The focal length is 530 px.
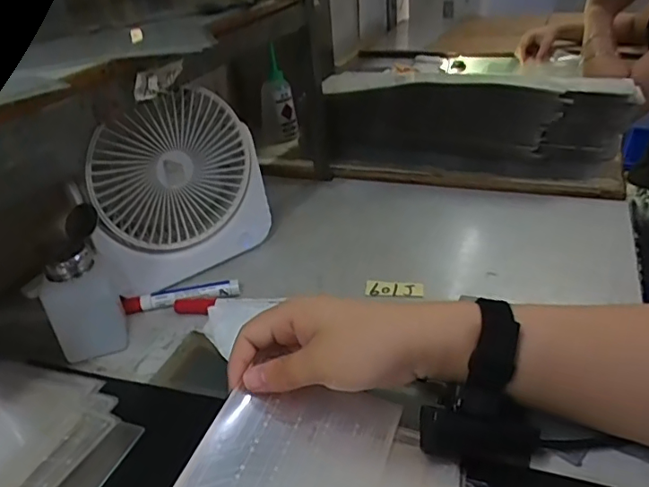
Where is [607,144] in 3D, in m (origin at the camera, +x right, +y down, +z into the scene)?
(0.361, -0.127, 0.682)

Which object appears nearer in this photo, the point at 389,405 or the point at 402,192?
the point at 389,405

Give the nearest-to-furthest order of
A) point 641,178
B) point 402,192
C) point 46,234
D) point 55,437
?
point 55,437
point 46,234
point 402,192
point 641,178

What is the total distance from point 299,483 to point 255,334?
0.098m

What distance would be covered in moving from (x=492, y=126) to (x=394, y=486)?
0.578 m

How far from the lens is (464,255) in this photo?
0.573 metres

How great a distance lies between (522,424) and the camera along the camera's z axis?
340 mm

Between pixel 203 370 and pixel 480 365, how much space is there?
0.240m

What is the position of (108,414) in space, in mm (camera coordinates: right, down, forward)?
(-161, 128, 399)

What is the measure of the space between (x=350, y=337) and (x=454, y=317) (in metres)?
0.070

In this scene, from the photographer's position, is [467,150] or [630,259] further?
[467,150]

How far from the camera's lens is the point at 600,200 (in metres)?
0.644

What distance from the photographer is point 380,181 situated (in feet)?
2.477

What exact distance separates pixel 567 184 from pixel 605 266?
0.170 meters

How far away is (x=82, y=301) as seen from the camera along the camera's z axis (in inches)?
18.37

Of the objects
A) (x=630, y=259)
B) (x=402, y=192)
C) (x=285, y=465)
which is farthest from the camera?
(x=402, y=192)

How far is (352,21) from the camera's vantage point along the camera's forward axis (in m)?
1.486

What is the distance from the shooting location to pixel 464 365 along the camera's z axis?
34.0 cm

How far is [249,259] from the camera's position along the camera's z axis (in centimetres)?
61.1

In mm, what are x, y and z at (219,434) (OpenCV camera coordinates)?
(-66, 120, 334)

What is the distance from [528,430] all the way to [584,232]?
32.0cm

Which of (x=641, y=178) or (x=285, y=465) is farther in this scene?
(x=641, y=178)

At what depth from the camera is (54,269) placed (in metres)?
0.448
